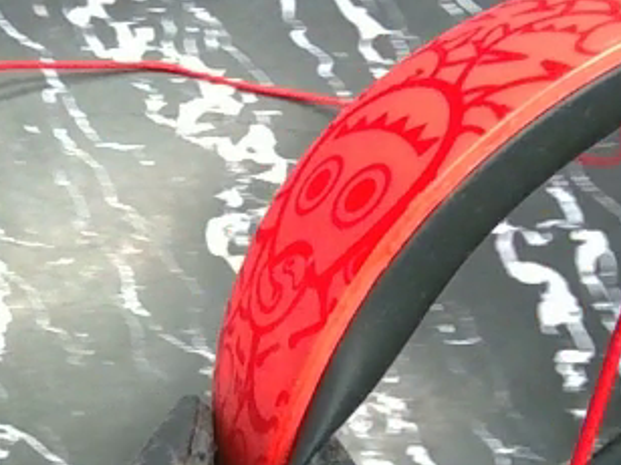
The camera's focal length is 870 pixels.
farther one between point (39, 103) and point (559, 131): Point (39, 103).
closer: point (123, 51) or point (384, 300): Point (384, 300).
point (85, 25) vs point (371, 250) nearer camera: Point (371, 250).
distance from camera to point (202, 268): 45 centimetres.
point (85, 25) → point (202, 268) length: 14 centimetres.
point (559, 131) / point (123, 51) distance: 38 centimetres.
